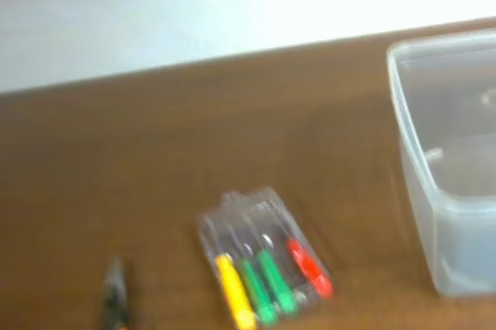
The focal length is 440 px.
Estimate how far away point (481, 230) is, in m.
0.234
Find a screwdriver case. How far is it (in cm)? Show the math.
Position in the image: (272, 277)
Endpoints: (215, 274), (304, 236)
Size in the image = sqrt((304 - 215)^2 + (274 - 236)^2) = 97 px
Physical size ≈ 7.1 cm
Depth = focal length * physical size / size in the image = 440 * 7.1 / 97 = 32.2 cm
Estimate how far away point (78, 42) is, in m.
0.597
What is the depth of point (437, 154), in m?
0.393
